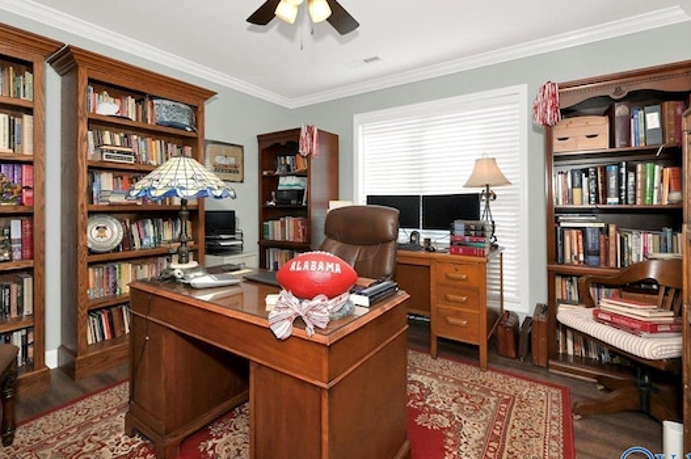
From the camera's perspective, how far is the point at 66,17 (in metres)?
2.41

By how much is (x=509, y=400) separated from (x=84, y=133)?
3.27 meters

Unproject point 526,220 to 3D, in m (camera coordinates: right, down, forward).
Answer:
(1.56, -0.08, 3.04)

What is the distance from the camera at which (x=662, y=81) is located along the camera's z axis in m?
2.24

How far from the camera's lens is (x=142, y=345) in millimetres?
1681

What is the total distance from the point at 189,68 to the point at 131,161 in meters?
1.22

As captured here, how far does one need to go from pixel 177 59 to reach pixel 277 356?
3.14 m

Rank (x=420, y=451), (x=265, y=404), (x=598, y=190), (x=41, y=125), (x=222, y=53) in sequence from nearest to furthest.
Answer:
(x=265, y=404) → (x=420, y=451) → (x=41, y=125) → (x=598, y=190) → (x=222, y=53)

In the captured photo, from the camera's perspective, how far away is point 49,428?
1.84 metres

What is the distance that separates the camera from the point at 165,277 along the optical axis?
1.71 meters

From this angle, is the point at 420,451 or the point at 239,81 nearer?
the point at 420,451

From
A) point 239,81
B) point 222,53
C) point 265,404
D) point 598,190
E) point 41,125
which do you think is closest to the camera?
point 265,404

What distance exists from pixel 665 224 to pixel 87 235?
13.6 feet

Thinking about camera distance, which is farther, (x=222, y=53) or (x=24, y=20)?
(x=222, y=53)

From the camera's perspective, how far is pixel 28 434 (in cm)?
178

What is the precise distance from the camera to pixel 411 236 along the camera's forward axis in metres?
3.13

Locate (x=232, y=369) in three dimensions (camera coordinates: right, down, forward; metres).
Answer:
(-0.63, 0.77, 1.94)

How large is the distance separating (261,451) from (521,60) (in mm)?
3398

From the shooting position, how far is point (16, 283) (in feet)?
7.41

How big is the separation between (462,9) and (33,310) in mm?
3538

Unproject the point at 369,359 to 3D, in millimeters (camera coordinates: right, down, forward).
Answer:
(84, 471, 1278)

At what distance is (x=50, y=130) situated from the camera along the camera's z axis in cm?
242

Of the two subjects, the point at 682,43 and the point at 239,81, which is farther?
the point at 239,81
